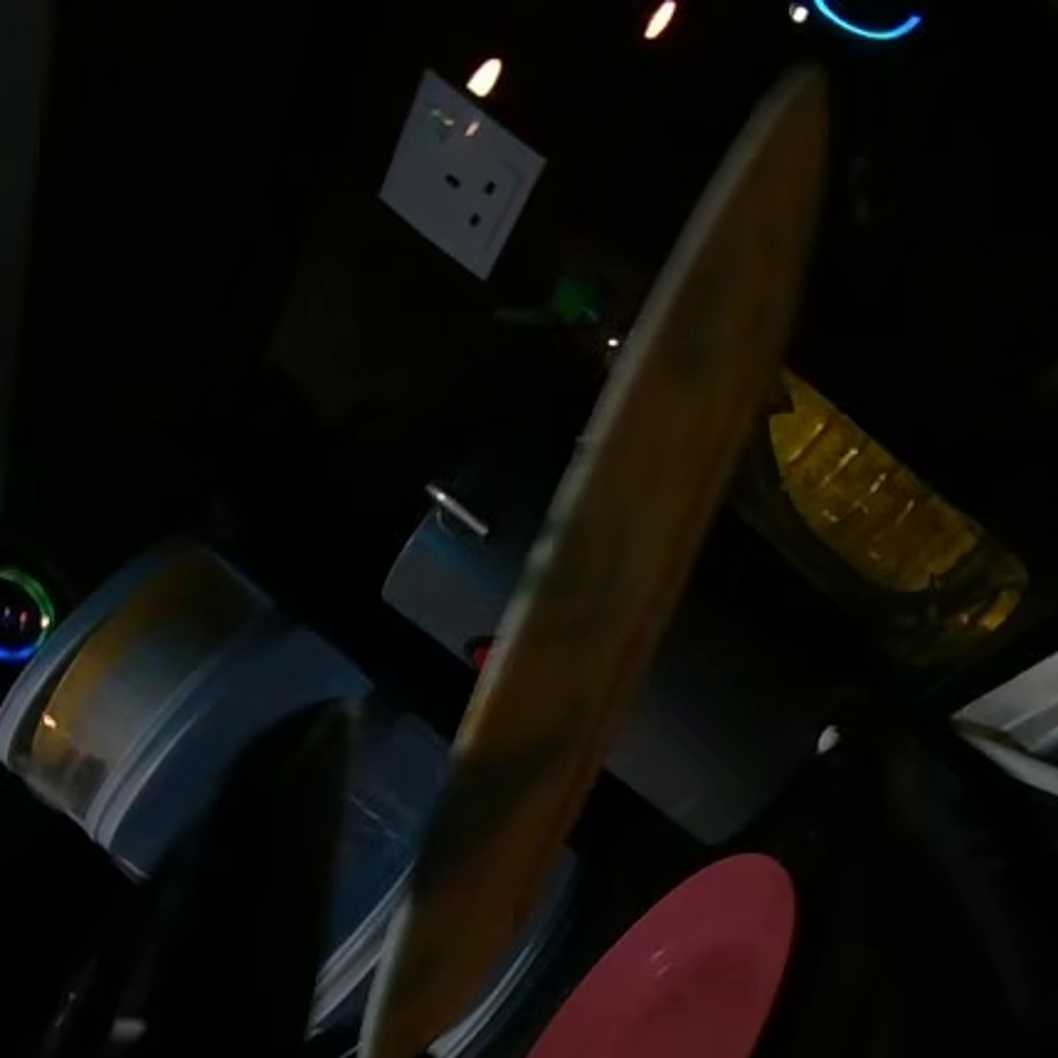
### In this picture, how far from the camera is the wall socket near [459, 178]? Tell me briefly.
Looks like 55.1 centimetres.

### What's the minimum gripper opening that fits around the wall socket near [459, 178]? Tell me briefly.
Best guess: 7.9 centimetres.

